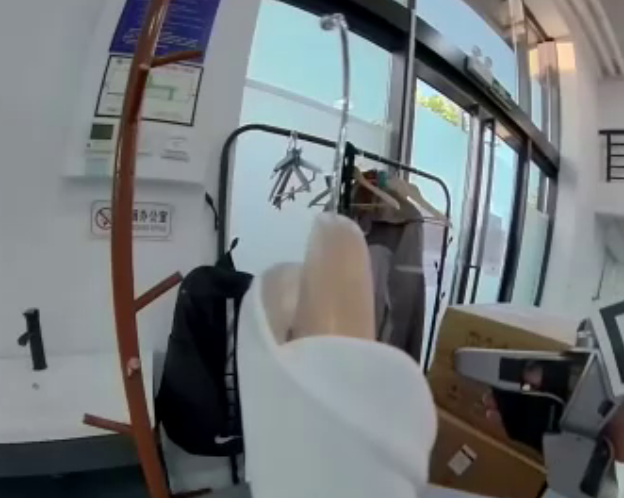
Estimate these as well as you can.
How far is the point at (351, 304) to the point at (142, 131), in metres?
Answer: Close to 0.966 m.
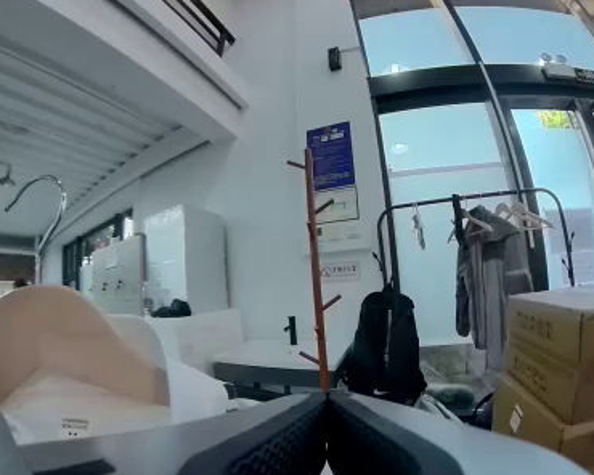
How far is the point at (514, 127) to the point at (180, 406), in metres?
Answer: Close to 2.278 m.
